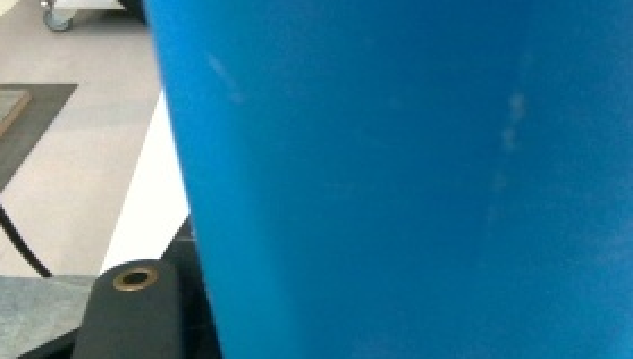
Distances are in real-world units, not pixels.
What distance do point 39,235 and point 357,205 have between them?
1257mm

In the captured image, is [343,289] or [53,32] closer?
[343,289]

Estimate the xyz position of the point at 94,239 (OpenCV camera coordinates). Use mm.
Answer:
(-494, 133, 1119)

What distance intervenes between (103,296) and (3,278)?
0.353 metres

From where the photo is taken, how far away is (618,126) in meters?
0.039

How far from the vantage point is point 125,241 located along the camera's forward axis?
0.782 feet

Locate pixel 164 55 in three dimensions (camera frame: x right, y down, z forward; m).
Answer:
(-0.014, -0.011, 0.044)

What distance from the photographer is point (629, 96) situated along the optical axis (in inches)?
1.47

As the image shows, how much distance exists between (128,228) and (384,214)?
22.4 cm

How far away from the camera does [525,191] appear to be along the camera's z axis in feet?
0.138

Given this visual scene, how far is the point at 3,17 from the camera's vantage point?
2022 millimetres

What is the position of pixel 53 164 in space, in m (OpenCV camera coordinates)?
(-0.690, -0.040, 1.313)

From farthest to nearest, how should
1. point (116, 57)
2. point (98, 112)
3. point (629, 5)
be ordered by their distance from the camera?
point (116, 57), point (98, 112), point (629, 5)

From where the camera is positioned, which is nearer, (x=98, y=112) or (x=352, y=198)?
(x=352, y=198)

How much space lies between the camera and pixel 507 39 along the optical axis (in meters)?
0.035

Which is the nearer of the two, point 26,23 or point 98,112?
point 98,112

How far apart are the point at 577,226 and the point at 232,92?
33 mm

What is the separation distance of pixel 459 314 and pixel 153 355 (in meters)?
0.038

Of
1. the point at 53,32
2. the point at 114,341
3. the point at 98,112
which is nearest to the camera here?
the point at 114,341

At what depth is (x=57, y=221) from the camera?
3.805 feet

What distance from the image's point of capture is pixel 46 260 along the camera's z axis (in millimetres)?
1076

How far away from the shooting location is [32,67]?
1.704 meters

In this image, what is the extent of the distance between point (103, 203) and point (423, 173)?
1276 millimetres
